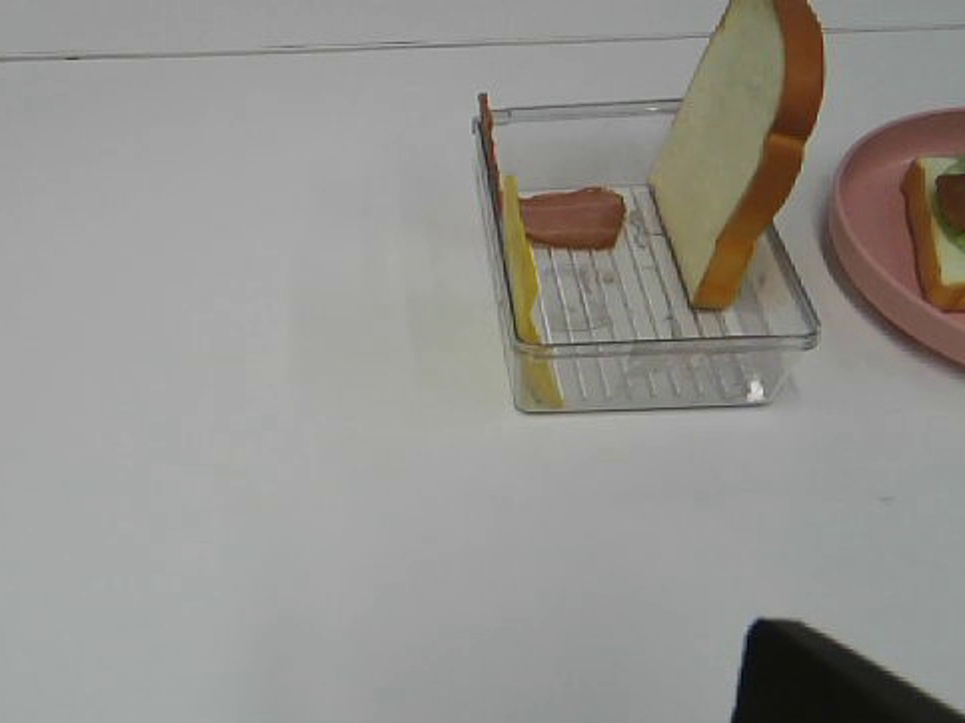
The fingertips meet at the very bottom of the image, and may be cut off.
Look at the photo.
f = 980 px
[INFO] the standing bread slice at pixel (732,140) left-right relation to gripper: right
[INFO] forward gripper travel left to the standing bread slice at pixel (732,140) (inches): 15.1
